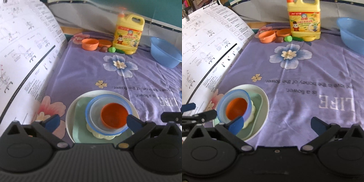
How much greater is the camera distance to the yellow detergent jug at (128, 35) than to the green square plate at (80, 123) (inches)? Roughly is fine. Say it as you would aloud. Nine inches.
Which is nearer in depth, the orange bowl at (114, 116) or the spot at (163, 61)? The orange bowl at (114, 116).
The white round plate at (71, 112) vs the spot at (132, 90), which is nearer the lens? The white round plate at (71, 112).
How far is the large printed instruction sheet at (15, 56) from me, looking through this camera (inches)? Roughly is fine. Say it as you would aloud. Eleven inches.
